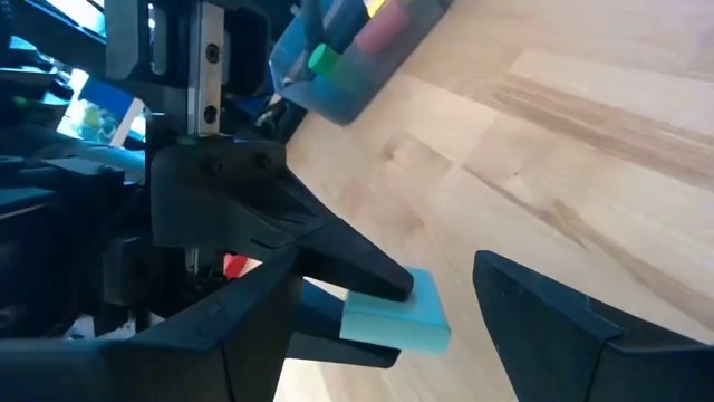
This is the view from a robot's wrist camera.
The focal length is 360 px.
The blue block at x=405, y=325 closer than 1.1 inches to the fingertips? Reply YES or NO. YES.
